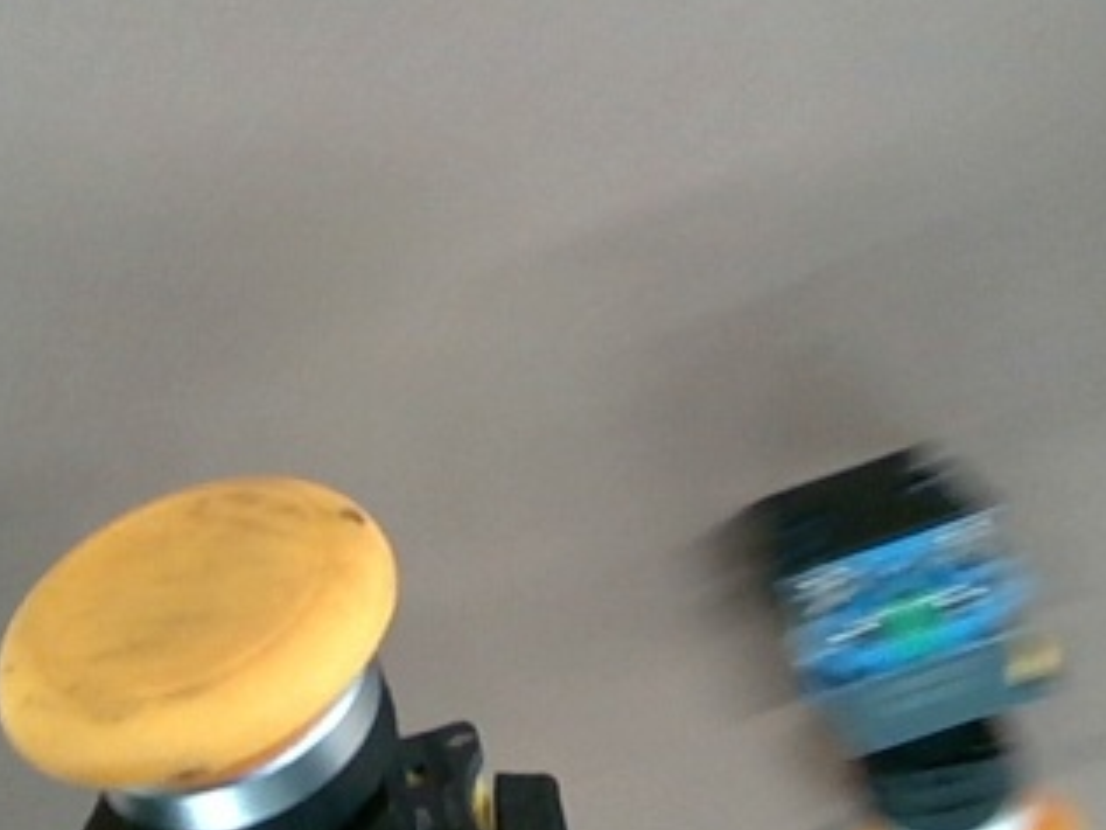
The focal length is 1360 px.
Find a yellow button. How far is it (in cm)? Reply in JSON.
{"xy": [190, 639], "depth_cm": 12.0}
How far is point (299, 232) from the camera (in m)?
0.22
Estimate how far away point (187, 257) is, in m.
0.22
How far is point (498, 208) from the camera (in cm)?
22.5
